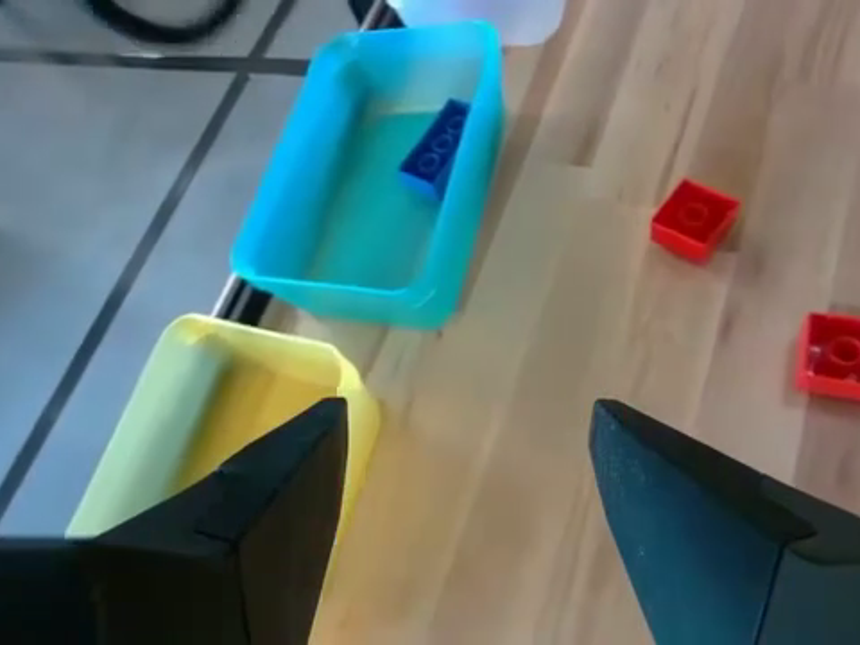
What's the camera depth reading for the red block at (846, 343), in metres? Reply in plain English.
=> The red block at (846, 343) sits about 0.251 metres away.
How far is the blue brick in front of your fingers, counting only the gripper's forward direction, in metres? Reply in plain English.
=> 0.280 metres along the approach axis.
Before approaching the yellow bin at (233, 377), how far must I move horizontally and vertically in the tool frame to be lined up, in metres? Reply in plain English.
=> Aligning the claw with the yellow bin at (233, 377) in the tool frame takes 0.135 metres to the left and 0.101 metres down.
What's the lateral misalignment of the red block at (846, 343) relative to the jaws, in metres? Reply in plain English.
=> My estimate is 0.172 metres to the right.
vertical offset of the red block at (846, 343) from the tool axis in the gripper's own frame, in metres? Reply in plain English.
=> The gripper's vertical error to the red block at (846, 343), expressed in its own frame, is 0.036 metres down.
